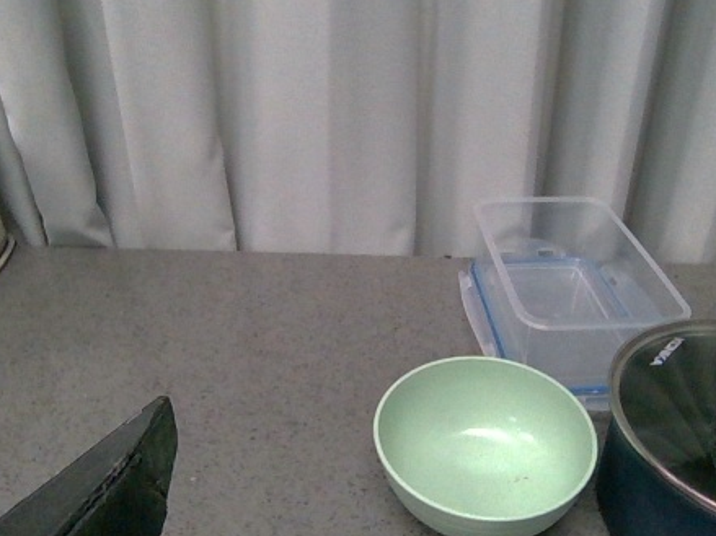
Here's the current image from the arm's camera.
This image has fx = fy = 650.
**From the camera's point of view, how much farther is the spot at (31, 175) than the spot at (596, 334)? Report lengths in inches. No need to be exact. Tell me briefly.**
About 7 inches.

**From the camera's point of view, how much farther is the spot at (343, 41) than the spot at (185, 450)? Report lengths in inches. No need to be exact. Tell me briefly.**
About 4 inches.

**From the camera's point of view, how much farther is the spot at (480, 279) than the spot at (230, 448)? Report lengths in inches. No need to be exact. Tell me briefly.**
About 5 inches.

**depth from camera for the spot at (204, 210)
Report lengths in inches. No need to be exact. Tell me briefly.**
It's roughly 27 inches from the lens.

